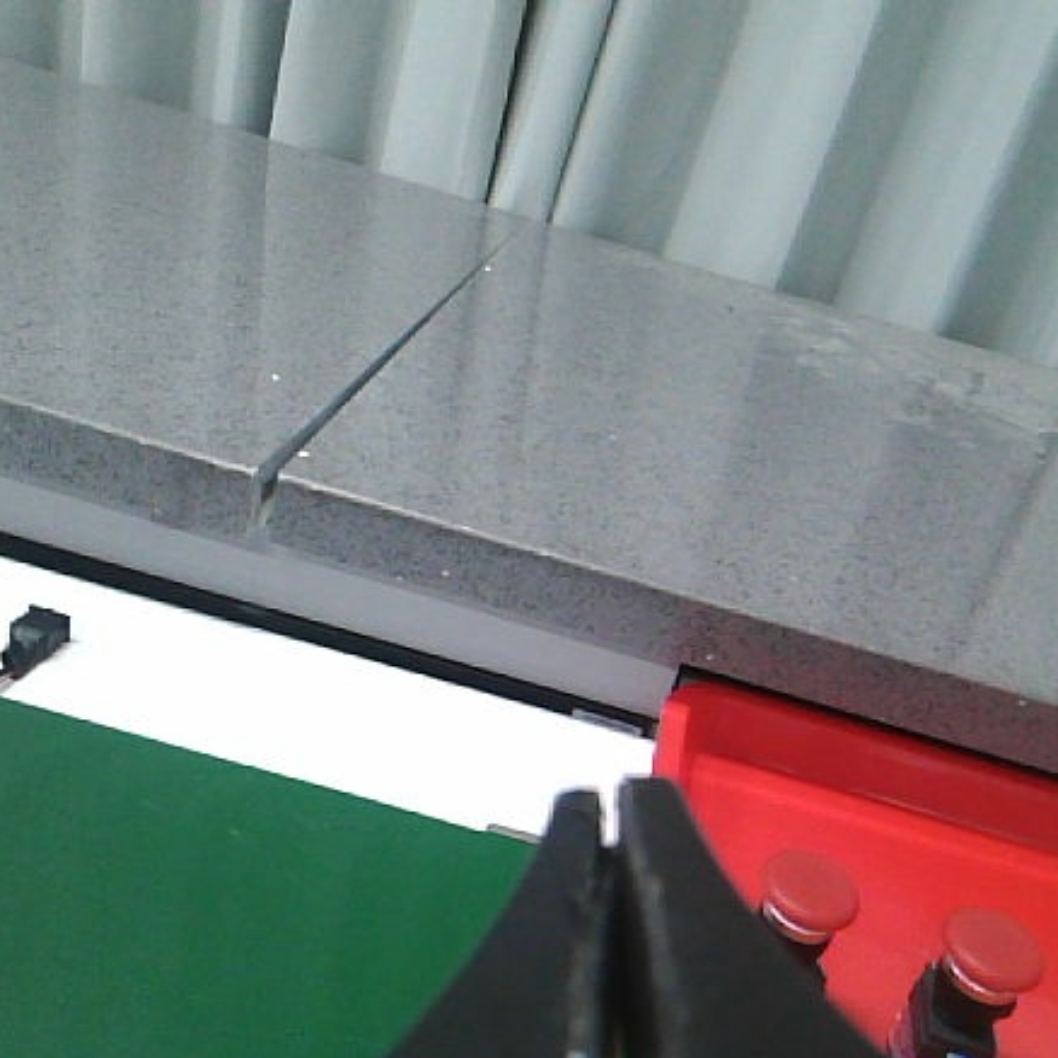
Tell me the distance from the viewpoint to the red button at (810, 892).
43.5 cm.
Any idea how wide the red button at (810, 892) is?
3.5 cm.
